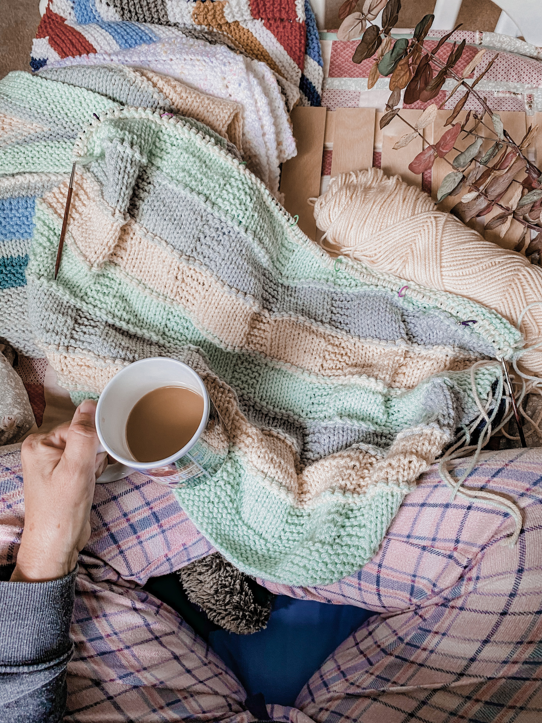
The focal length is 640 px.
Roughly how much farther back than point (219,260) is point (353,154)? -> 4.9 inches
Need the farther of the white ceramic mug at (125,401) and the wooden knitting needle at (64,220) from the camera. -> the wooden knitting needle
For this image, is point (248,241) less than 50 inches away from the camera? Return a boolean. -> true
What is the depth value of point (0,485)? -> 22.0 inches
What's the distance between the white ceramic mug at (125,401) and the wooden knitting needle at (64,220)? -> 7.5 inches
